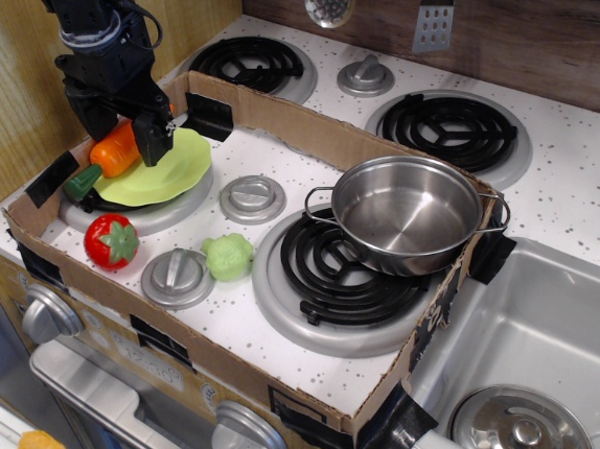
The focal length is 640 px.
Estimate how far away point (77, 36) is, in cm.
40.1
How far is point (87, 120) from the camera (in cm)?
48.0
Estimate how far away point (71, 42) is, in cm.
39.8
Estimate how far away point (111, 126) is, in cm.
50.5
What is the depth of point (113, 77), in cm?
42.5
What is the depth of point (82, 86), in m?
0.466
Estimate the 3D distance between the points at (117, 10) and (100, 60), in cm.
3.6
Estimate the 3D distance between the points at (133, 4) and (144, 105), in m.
0.067
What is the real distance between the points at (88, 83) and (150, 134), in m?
0.055
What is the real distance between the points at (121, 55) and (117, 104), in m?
0.042
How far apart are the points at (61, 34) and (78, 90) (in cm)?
6.6
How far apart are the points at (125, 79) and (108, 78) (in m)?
0.017
